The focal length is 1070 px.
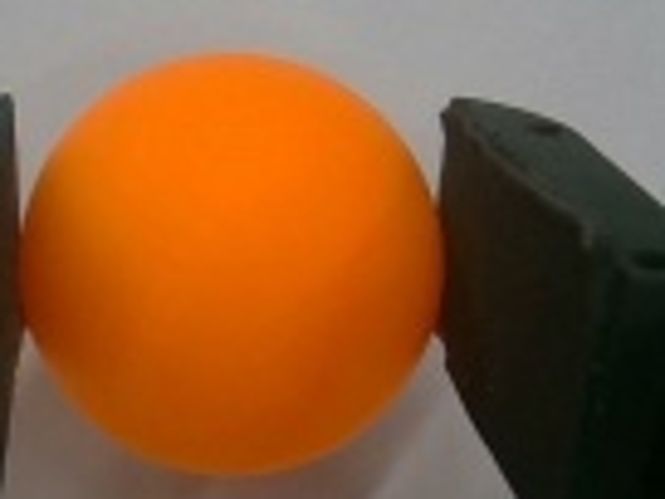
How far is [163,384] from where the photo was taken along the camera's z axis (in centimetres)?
8.7

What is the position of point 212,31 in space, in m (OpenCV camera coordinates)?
(-0.016, -0.029, 0.143)

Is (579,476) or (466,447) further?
(466,447)

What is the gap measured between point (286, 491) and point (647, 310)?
55 mm

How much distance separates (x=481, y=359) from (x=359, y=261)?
0.018m

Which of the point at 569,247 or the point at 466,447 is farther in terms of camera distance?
the point at 466,447

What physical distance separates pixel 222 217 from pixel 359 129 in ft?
0.052

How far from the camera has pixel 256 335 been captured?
86mm

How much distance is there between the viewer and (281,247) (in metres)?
0.086

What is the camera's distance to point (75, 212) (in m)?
0.089

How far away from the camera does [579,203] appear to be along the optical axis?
87 mm

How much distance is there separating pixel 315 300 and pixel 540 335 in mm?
18

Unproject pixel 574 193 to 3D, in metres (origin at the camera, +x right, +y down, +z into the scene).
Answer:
(0.019, -0.004, 0.089)

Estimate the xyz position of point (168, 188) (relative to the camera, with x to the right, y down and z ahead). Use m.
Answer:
(-0.014, -0.005, 0.086)

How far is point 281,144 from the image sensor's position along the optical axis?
88mm

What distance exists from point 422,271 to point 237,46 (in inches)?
2.32

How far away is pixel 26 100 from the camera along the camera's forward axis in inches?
5.24

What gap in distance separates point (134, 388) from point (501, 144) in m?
0.040

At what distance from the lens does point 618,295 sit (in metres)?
0.078

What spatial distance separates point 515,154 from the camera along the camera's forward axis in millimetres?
97
